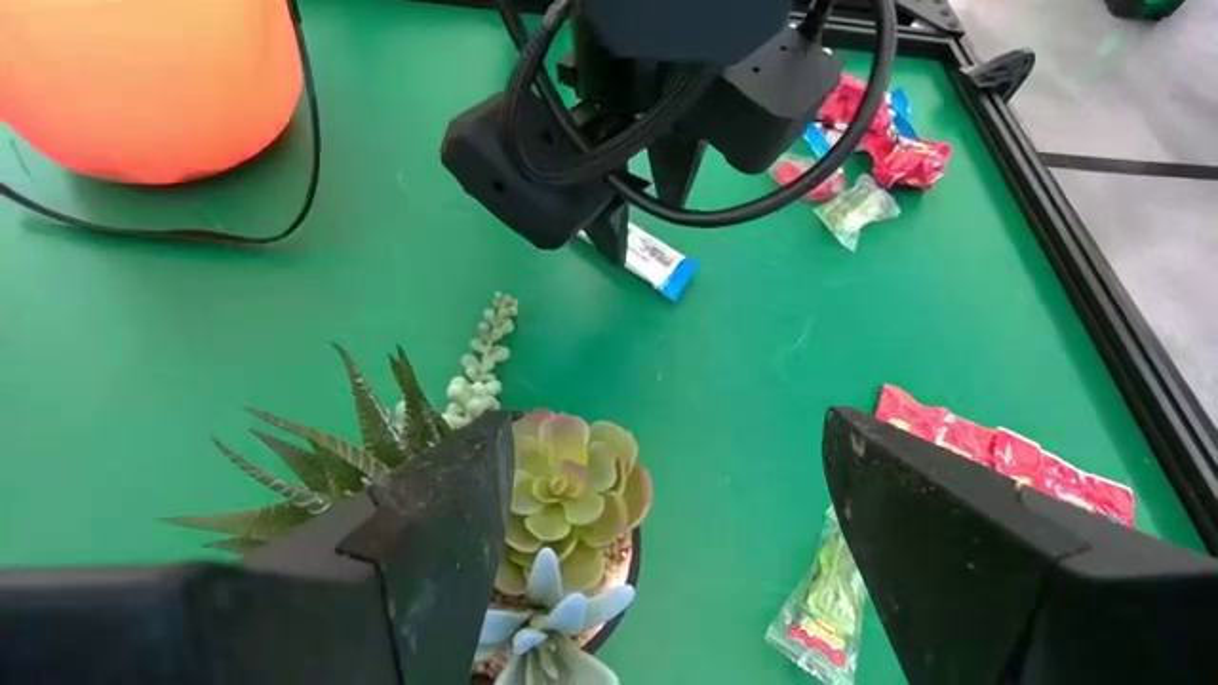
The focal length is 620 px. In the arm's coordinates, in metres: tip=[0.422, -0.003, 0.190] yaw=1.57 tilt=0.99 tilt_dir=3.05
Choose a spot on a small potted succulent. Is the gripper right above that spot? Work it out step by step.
Small potted succulent: at (562, 499)
Where the gripper would land: (597, 586)
Gap right in the image: about -0.011 m
Gap up in the image: about 0.031 m
Image right, in the arm's axes = (cos(yaw), sin(yaw)) = (cos(1.57), sin(1.57)) = (0.001, 1.000)
Image up, in the arm's axes = (-sin(yaw), cos(yaw)) = (-1.000, 0.001)
Move = gap right * image right + gap up * image up = -0.011 * (0.001, 1.000) + 0.031 * (-1.000, 0.001) = (-0.031, -0.011) m
New position = tip + move = (0.422, -0.003) + (-0.031, -0.011) = (0.391, -0.014) m
Distance to move = sqrt((-0.031)^2 + (-0.011)^2) = 0.033 m
Lined up (within 0.02 m)? 0.033 >= 0.02, so no
